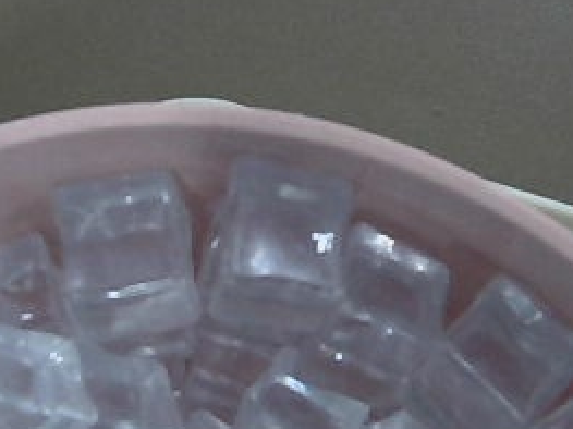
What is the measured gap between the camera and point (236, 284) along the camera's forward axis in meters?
0.164

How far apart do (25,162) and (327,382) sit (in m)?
0.068

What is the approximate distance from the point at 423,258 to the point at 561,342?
1.04 inches

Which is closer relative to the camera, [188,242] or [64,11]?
[188,242]

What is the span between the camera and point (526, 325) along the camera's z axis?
0.168 metres

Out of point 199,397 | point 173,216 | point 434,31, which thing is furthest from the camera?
point 434,31

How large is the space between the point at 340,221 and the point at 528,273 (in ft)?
0.101

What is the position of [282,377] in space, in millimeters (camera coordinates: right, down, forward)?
(-1, 30, 188)

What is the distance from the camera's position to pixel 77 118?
14.9 centimetres

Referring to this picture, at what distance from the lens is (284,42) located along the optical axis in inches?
9.85

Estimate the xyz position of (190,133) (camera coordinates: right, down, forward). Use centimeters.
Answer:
(-1.4, -1.2, 15.2)

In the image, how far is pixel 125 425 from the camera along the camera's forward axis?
7.04 inches

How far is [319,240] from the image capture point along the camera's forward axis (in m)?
0.163

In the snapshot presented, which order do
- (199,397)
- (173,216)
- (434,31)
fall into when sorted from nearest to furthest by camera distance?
(173,216) < (199,397) < (434,31)

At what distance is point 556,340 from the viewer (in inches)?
6.56

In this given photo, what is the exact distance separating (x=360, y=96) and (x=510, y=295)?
0.092 metres

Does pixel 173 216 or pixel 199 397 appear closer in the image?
pixel 173 216

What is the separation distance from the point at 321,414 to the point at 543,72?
0.106 metres

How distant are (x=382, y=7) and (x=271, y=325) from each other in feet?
0.338

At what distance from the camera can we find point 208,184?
164 mm

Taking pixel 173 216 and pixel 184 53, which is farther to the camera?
pixel 184 53

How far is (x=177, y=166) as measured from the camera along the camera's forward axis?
16.2 cm

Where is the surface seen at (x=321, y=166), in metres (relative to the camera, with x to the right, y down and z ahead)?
(0.005, -0.007, 0.156)
